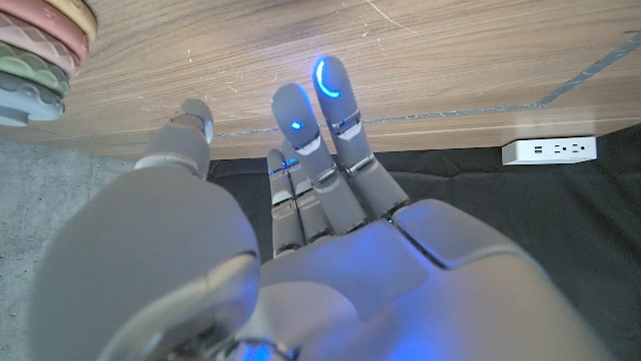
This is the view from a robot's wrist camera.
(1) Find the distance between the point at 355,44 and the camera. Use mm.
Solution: The depth is 221 millimetres.
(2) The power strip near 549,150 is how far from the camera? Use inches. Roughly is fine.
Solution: Depth: 19 inches.
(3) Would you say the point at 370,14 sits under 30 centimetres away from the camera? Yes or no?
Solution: Yes.
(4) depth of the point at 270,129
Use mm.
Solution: 490 millimetres or so.
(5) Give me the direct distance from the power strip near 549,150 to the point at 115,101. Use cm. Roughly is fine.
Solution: They're about 85 centimetres apart.
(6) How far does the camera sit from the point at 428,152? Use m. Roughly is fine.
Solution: Approximately 0.62 metres.
